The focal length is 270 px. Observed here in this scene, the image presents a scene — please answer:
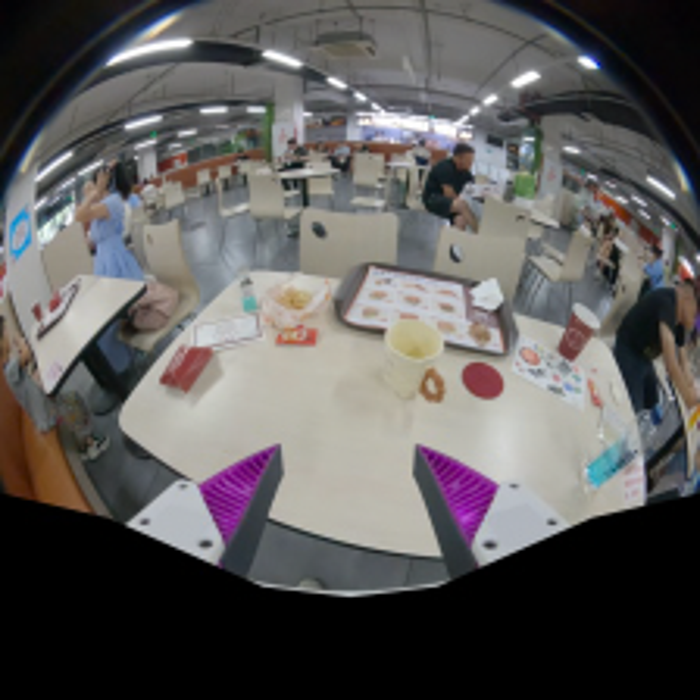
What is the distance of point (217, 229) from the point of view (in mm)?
3309

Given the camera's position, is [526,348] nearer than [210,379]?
No

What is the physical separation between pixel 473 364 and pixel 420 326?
16.3 cm

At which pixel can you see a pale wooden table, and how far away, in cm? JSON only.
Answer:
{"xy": [329, 423], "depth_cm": 41.6}

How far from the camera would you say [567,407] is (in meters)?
0.42

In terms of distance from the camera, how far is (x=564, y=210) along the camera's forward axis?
14.015 ft

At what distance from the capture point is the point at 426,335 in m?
0.44

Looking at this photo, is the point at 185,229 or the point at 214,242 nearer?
the point at 214,242

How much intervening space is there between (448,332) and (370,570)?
91.6 centimetres

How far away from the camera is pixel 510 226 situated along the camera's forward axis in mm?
1453

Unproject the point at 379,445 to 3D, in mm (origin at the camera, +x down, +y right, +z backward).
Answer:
(145, 42, -390)

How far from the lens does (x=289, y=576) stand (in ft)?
2.42

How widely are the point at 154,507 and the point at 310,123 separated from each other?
8246 millimetres

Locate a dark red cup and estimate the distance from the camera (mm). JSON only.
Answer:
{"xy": [576, 335], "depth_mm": 473}

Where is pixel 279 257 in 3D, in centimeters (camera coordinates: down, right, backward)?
(-89.8, -71.2, -253.7)

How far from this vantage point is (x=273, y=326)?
56.2cm

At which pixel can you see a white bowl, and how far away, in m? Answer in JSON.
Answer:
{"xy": [295, 301], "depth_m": 0.586}

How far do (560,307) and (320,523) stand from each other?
302.8cm

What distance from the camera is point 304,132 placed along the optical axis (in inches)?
209.48

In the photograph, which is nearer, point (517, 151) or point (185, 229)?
point (185, 229)
